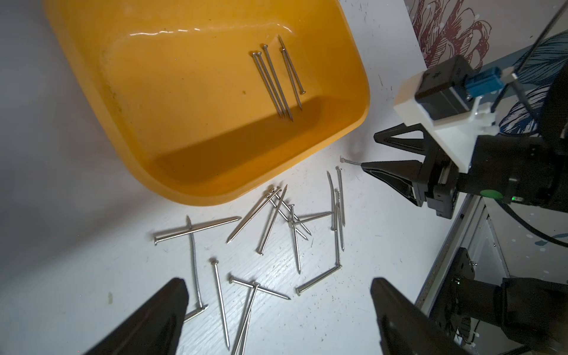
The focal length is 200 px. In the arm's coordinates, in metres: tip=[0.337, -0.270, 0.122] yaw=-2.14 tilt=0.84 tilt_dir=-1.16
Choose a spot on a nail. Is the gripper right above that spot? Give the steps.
Nail: at (229, 219)
Going straight down, the gripper lands at: (220, 252)
Gap right in the image ~ 0.006 m
Gap up in the image ~ 0.028 m
Image right, in the arm's axes = (cos(yaw), sin(yaw)) = (cos(-2.14), sin(-2.14)) = (-0.539, -0.842)
Image up, in the arm's axes = (-sin(yaw), cos(yaw)) = (0.842, -0.539)
Move = gap right * image right + gap up * image up = 0.006 * (-0.539, -0.842) + 0.028 * (0.842, -0.539) = (0.020, -0.020) m
Target = tip + move = (0.337, -0.270) + (0.020, -0.020) = (0.357, -0.290) m
Distance to move = sqrt(0.020**2 + (-0.020)**2) = 0.028 m
Lined up (within 0.02 m)? 0.028 >= 0.02, so no
